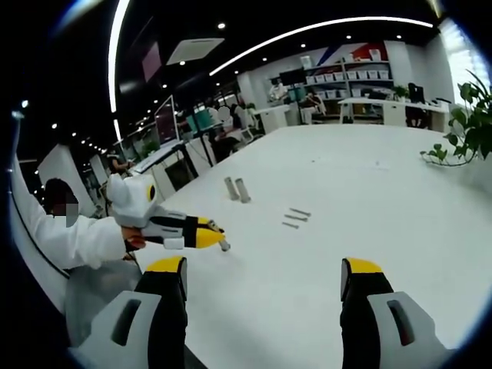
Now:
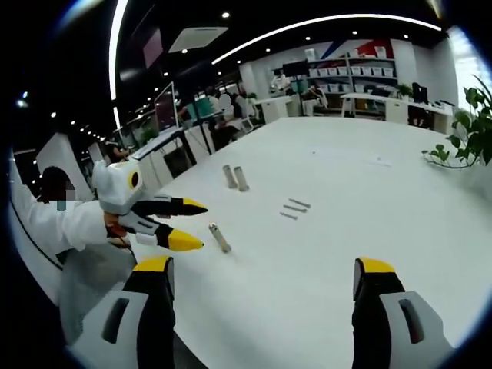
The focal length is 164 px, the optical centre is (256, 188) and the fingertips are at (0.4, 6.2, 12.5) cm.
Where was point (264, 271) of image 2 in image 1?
[268, 280]
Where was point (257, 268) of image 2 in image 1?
[261, 277]
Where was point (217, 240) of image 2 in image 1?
[223, 250]
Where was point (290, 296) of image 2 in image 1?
[292, 302]
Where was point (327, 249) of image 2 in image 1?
[327, 255]
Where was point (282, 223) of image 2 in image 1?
[284, 233]
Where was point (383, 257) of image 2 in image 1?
[371, 258]
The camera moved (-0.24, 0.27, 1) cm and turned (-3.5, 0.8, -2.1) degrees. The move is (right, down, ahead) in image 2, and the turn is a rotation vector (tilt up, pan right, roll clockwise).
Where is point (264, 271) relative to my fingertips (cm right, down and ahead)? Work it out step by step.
In image 1: (268, 280)
Lens distortion: too large to triangulate
Depth by eye: about 22.5 cm
Right of the camera: about 1.3 cm
Down from the camera: about 12.6 cm
Offset = (right, down, depth) - fingertips = (1.3, 12.6, 22.5) - (0.4, 6.2, 12.5) = (0.9, 6.4, 10.0) cm
Between the fingers? no
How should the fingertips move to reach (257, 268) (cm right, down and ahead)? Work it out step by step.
In image 1: (261, 277)
Lens distortion: too large to triangulate
Depth by eye: about 23.2 cm
Right of the camera: about 0.3 cm
Down from the camera: about 12.4 cm
Offset = (right, down, depth) - fingertips = (0.3, 12.4, 23.2) - (0.4, 6.2, 12.5) = (-0.1, 6.2, 10.7) cm
Between the fingers? no
